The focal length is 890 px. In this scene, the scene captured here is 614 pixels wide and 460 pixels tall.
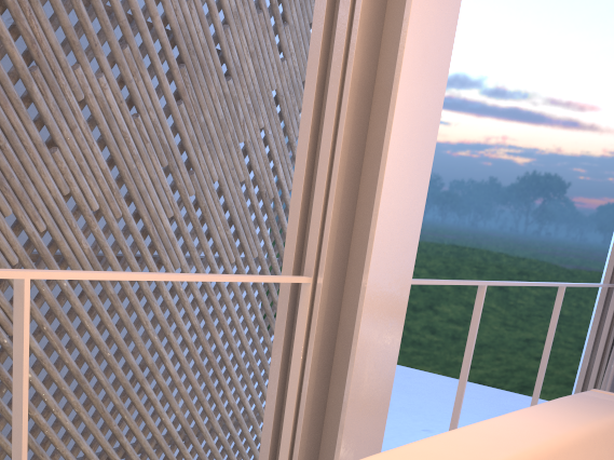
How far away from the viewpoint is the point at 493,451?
105cm

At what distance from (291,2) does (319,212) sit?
2980 millimetres

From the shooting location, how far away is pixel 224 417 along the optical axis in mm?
4209

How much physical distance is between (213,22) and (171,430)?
5.07 ft

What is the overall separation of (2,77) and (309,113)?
1.66 metres

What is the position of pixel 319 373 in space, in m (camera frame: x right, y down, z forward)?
(0.02, 0.22, 1.50)

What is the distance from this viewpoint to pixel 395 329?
152 centimetres

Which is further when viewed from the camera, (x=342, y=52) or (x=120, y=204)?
(x=120, y=204)

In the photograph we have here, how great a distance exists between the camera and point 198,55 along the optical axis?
12.3 feet

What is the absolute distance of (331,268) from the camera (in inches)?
58.3

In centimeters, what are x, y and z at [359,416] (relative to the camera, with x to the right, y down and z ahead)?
(9, 29, 147)

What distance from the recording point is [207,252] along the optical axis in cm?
393

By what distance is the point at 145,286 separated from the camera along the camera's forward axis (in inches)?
140

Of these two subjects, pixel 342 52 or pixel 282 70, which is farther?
pixel 282 70

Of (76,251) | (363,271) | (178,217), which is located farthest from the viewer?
(178,217)

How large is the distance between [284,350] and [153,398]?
2296mm

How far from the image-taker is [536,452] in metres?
1.09

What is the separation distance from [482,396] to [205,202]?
8.43m

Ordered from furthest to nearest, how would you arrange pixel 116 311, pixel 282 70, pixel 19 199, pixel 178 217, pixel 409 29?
pixel 282 70, pixel 178 217, pixel 116 311, pixel 19 199, pixel 409 29

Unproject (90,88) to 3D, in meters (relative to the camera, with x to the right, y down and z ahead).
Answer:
(-0.70, -0.42, 3.22)

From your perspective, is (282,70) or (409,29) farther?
(282,70)

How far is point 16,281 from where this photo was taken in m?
1.00

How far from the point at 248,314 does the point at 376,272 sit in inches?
114
